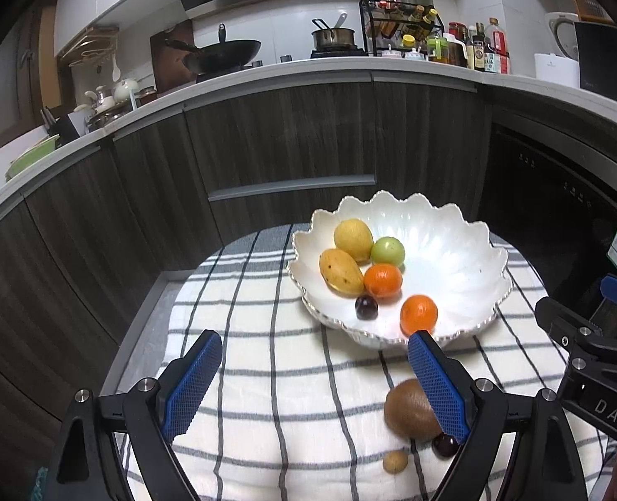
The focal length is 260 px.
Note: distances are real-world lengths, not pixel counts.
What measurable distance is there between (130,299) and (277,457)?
98.2cm

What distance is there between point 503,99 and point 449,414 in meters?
0.86

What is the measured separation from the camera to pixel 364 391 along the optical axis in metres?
0.23

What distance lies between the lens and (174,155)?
76.2cm

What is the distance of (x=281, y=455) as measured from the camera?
177mm

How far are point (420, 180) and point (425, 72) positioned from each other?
371 millimetres

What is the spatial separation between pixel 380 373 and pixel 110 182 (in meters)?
1.07

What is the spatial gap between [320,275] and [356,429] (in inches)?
7.77

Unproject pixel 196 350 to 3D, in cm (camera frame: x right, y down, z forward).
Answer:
(-4.4, 3.9, 8.8)

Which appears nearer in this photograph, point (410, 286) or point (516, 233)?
point (410, 286)

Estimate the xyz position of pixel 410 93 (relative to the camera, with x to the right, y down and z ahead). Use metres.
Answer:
(0.302, -0.478, 0.620)

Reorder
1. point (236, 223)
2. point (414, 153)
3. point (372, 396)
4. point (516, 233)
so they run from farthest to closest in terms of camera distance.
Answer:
point (236, 223)
point (414, 153)
point (516, 233)
point (372, 396)

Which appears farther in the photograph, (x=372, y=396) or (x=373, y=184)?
(x=373, y=184)

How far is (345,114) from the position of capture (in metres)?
0.68

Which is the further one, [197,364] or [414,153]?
[414,153]

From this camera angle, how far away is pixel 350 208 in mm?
405

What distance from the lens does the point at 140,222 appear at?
923mm

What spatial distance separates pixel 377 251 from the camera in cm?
33.5

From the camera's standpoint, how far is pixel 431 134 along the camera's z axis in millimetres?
691

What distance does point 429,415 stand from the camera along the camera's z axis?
6.10 inches

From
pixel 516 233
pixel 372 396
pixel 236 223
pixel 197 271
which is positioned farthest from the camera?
pixel 236 223

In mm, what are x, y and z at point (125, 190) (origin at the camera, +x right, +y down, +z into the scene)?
(-752, -255, 833)

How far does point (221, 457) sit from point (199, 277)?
0.29 m
